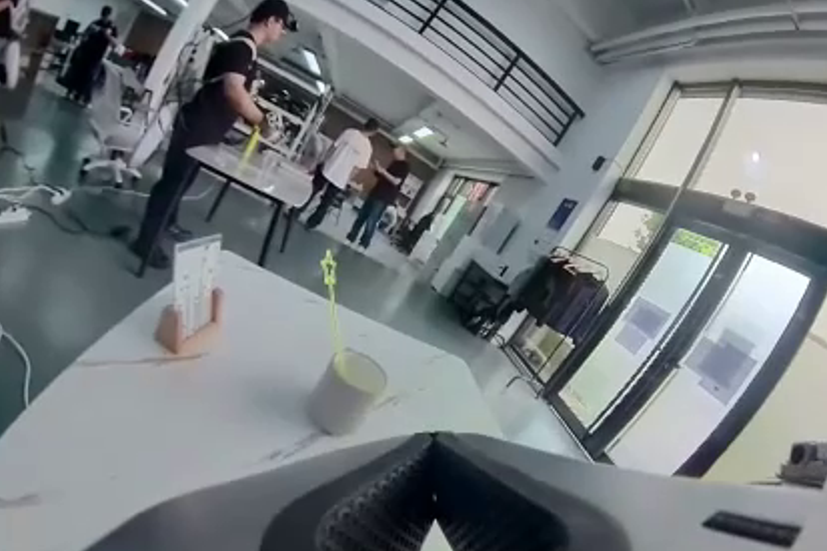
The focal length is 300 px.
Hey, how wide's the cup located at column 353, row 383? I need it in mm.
Maybe 70 millimetres.
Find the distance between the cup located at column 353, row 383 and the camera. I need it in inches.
It's roughly 14.3 inches from the lens.
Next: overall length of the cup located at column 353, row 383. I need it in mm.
Probably 120 millimetres.
